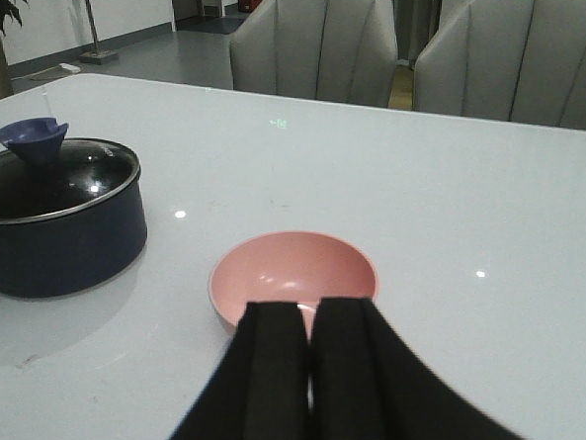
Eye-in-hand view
(1) distance from camera to point column 67, row 308? Give it in metres.
Solution: 0.447
(2) In terms of distance to the camera, which is greater: point column 334, row 434 or point column 277, row 59?
Solution: point column 277, row 59
(3) which one is more distant point column 473, row 353 or point column 304, row 9
Solution: point column 304, row 9
(4) Camera distance of point column 548, row 23? Give it in metres.
Solution: 1.108
